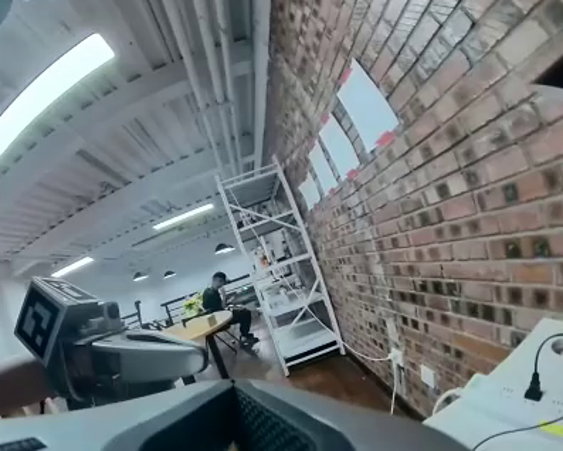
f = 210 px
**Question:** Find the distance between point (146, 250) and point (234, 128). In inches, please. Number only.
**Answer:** 115

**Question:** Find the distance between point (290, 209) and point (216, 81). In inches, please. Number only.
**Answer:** 55

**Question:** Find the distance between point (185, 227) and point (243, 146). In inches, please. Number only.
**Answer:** 75

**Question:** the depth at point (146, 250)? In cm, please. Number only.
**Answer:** 362

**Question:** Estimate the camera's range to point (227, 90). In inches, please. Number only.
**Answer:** 68

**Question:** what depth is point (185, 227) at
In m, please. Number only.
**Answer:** 3.86

